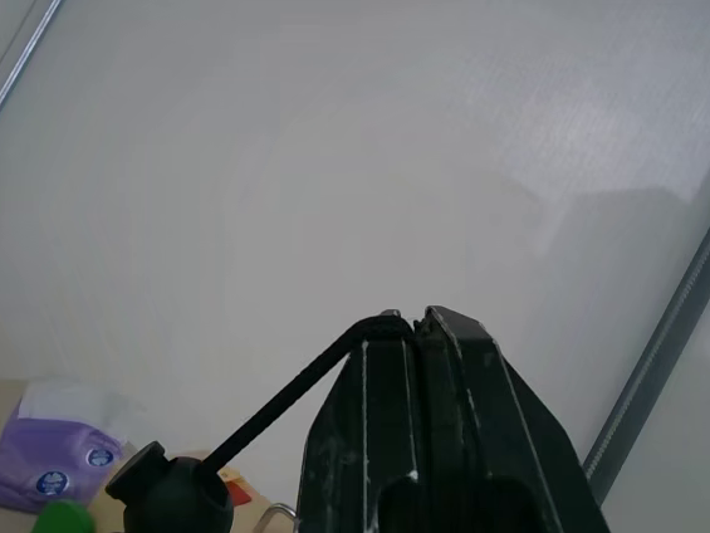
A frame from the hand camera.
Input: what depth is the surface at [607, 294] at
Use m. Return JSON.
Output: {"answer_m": 0.551}
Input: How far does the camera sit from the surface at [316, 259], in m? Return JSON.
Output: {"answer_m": 0.655}
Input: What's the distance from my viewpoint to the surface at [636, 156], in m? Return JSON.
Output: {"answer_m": 0.564}
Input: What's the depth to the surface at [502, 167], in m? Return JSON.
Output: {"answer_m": 0.602}
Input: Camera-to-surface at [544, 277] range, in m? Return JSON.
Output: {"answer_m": 0.571}
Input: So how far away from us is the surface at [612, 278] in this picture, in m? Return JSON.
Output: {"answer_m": 0.552}
